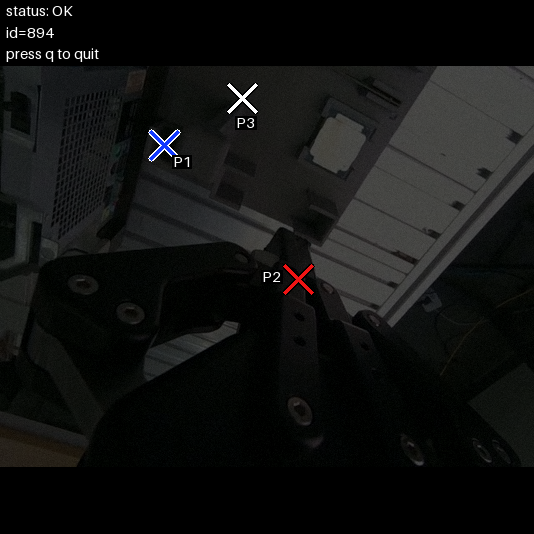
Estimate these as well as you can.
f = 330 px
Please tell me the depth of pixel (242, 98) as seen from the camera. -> 30.8 cm
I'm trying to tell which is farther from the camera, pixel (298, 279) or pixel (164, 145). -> pixel (164, 145)
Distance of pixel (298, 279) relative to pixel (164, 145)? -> 25.7 cm
